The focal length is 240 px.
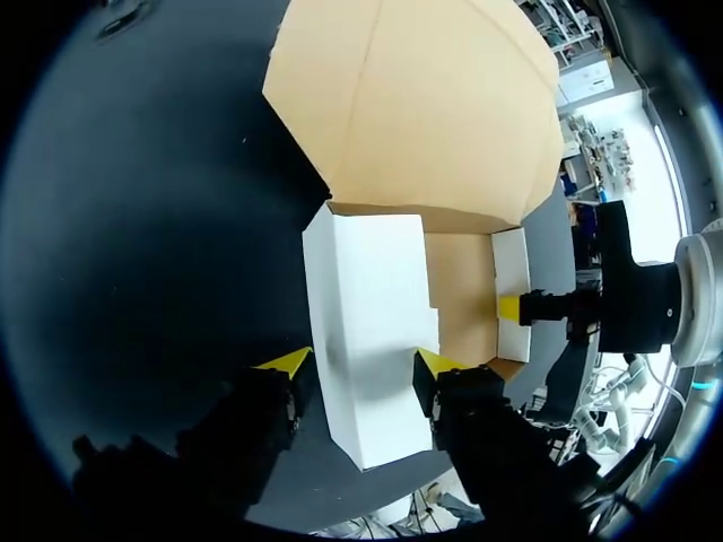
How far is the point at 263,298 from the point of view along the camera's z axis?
120 millimetres

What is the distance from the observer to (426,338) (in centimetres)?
11.6

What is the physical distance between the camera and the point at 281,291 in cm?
12.5

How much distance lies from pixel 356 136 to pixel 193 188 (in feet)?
0.305

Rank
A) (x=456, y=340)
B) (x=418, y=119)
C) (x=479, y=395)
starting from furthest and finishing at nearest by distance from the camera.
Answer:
(x=456, y=340) → (x=418, y=119) → (x=479, y=395)

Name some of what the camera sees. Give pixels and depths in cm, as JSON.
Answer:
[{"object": "cardboard box", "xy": [417, 102], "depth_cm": 9.3}]

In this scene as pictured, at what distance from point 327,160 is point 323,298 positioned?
0.063 m

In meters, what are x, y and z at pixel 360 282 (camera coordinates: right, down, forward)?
(-0.001, 0.008, 0.102)

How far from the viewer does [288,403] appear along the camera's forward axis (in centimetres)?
7.3

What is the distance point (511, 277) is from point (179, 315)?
0.870 feet

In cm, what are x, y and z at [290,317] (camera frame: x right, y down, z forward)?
(-4.0, 3.0, 12.6)

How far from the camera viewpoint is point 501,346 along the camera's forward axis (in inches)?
8.39

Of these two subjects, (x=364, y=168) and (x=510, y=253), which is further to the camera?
(x=510, y=253)

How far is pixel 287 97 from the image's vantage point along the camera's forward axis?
0.227ft

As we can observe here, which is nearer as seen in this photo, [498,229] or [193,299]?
[193,299]

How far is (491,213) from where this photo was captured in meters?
0.161

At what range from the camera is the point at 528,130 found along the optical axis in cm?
13.2

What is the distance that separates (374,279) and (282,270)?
54mm
